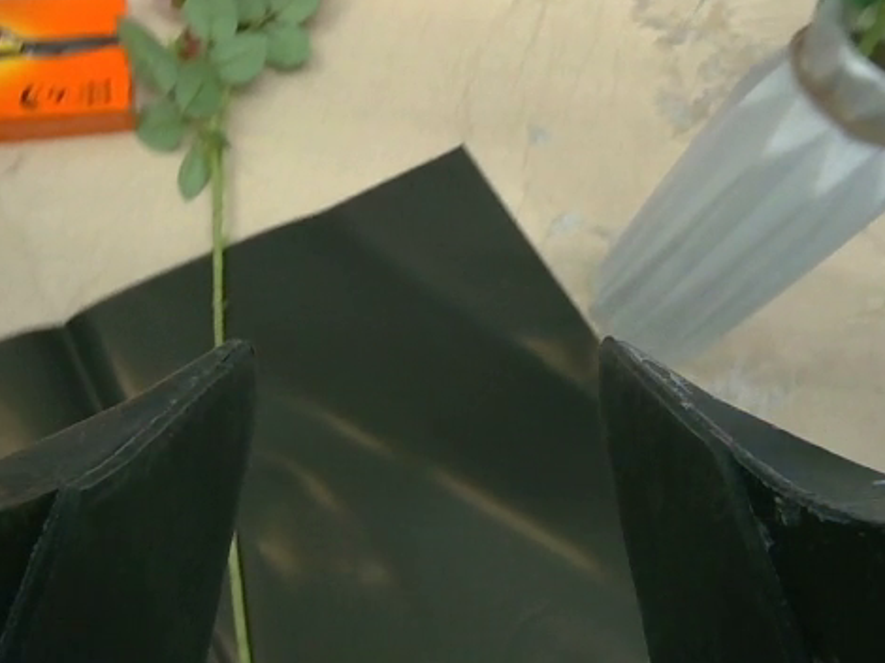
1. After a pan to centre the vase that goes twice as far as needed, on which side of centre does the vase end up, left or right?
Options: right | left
left
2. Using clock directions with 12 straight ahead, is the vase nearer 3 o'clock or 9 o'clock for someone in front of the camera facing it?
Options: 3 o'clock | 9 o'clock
9 o'clock
